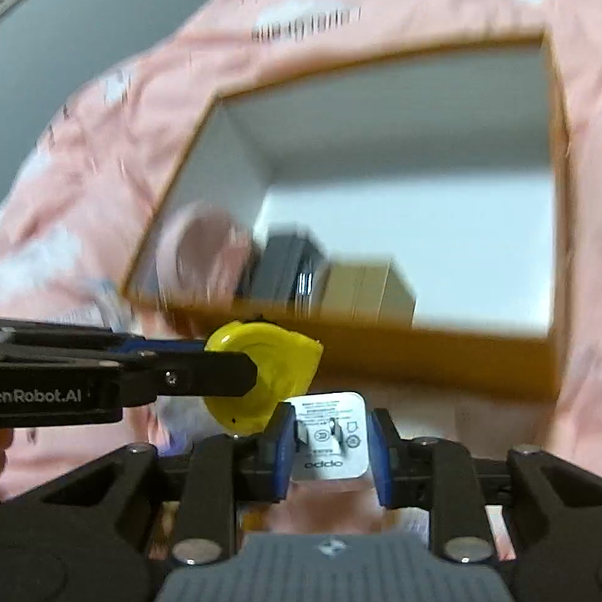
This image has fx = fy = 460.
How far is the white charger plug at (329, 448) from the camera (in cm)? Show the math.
Physical size: about 2.5 cm
Edges: (326, 394), (331, 481)
Size in the image = sqrt((331 - 326)^2 + (481 - 394)^2) = 87 px
Depth = focal length * physical size / size in the image = 460 * 2.5 / 87 = 13.2 cm
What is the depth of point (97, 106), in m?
0.54
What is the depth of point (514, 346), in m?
0.20
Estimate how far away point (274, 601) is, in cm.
4.7
